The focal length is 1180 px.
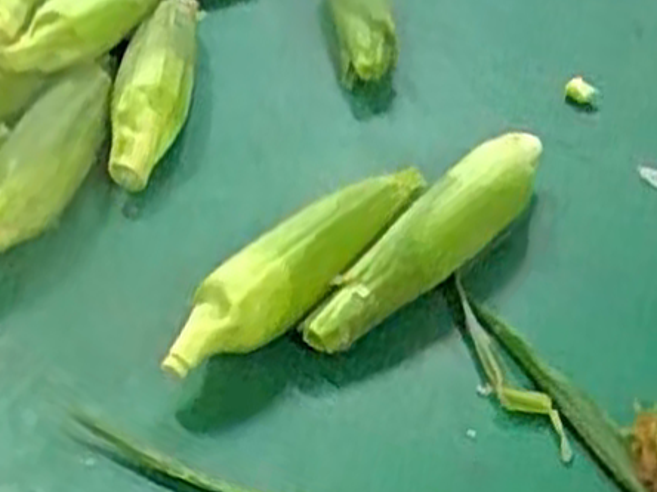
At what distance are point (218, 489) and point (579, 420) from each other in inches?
8.55

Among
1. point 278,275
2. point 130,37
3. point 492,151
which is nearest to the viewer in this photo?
point 278,275

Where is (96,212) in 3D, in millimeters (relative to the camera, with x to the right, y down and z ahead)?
(-168, -24, 871)

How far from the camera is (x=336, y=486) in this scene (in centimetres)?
66.1

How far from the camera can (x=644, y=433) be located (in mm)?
674

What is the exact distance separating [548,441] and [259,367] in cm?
18.2

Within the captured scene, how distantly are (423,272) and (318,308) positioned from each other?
0.078m

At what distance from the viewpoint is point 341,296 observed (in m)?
0.733

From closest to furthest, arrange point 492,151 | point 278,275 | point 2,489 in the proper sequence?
point 2,489 < point 278,275 < point 492,151

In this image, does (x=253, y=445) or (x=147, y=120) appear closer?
(x=253, y=445)

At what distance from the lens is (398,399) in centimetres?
72.1

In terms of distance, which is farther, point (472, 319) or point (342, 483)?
point (472, 319)

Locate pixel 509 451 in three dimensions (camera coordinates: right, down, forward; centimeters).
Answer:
(10.6, 12.0, 67.8)

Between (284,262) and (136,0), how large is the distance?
35.7 cm

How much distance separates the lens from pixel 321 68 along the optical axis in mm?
1092

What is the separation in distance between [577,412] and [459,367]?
8.4 cm

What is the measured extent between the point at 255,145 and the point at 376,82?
11.6 cm

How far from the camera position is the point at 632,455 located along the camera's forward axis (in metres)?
0.664

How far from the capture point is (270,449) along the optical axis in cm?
68.4

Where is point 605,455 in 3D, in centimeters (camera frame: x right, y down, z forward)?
(16.2, 12.3, 67.5)

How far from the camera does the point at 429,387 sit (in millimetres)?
727

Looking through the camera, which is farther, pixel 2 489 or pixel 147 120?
pixel 147 120

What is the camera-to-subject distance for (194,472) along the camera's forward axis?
0.655m
